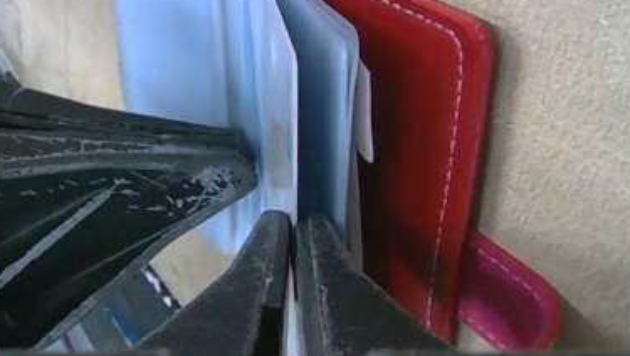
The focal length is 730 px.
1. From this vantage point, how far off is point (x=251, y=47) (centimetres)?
17.5
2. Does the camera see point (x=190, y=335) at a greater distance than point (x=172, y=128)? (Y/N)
N.
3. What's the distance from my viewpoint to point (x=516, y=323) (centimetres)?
13.3
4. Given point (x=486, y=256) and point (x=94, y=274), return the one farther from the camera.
point (x=94, y=274)
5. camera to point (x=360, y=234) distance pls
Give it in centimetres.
15.8
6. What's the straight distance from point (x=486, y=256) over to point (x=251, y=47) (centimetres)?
7.6
